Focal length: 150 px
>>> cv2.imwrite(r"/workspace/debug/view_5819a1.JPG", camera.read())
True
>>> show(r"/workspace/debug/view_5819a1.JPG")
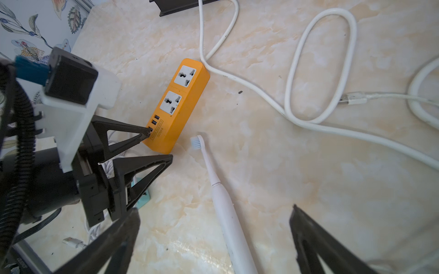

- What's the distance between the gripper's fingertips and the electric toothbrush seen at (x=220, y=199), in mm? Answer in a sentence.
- The distance separating the electric toothbrush seen at (x=220, y=199) from the fingertips is 104mm.
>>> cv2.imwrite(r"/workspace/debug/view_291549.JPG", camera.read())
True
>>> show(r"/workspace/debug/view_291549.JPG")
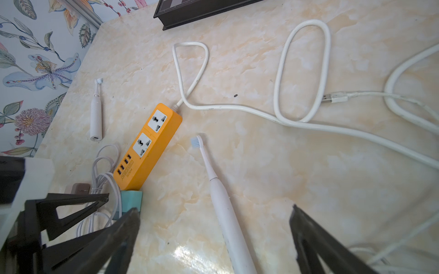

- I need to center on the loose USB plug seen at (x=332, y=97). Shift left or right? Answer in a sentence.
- To bring the tool in line with the loose USB plug seen at (x=332, y=97), nudge it right.
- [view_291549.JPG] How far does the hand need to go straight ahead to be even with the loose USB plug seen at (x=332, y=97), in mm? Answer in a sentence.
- Depth-wise, along the approach, the loose USB plug seen at (x=332, y=97) lies in front of the fingers by 136mm.
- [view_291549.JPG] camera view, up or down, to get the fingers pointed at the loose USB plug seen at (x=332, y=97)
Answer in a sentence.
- Going by the hand-eye camera, the hand must shift toward the loose USB plug seen at (x=332, y=97) up.
